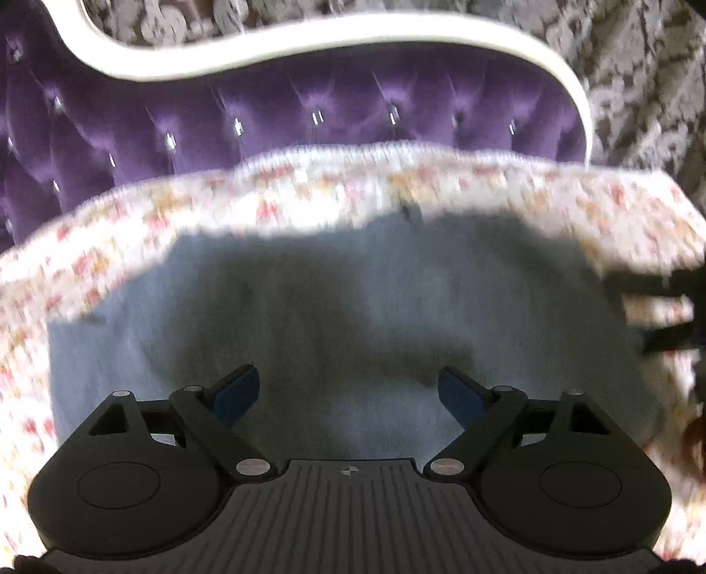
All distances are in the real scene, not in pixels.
- how far between the spot at [437, 198] and the spot at [342, 556]
- Approximately 12.2 inches
- how far between the spot at [596, 99] and the spot at [191, 346]
- Approximately 26.8 inches
- how far between the spot at [564, 84] and the spot at [596, 351]
- Approximately 17.3 inches
- Camera distance of the spot at [342, 556]?
- Approximately 1.5 inches
- Of the spot at [596, 351] and the spot at [553, 198], which has the smaller depth?
- The spot at [596, 351]
- The spot at [191, 346] is how far from the camera?
- Approximately 7.3 inches
- Check: the spot at [437, 198] nearer than 30 inches to camera?
- Yes
- For this image, is the spot at [564, 84] less than 30 inches away from the camera?
- Yes
